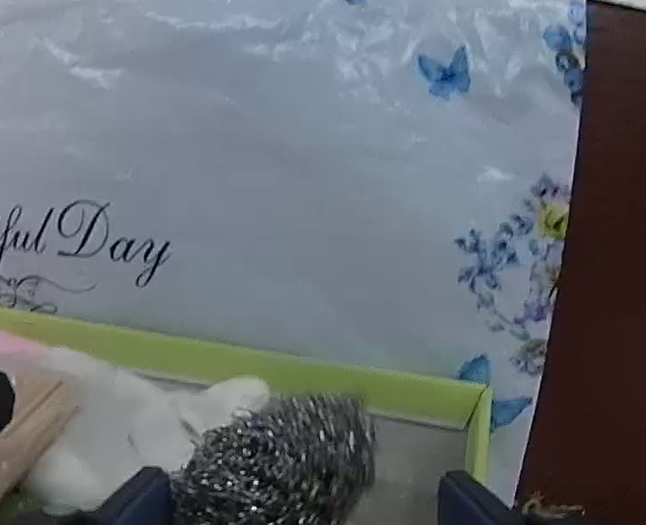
Which is closer to the camera if you compare point (545, 77) and point (411, 472)?
point (545, 77)
Camera-to-point (74, 373) range? In millimetres, please. Spell it out.
two hundred thirty-eight millimetres
Point (593, 332) is less than 100 millimetres from camera, true? Answer yes or no.
no
How far does the camera sit from point (452, 145)? In millimetres, please. Spell it out.
two hundred thirty-three millimetres
Quick one: depth of point (482, 328)? In millimetres, please. Spell it out.
two hundred forty-nine millimetres
What's the camera's distance to point (292, 234)? In millimetres, please. Spell it out.
two hundred fifty-four millimetres
How far is it from point (292, 234) over to point (452, 145)? In millimetres, please. Spell it out.
seventy millimetres
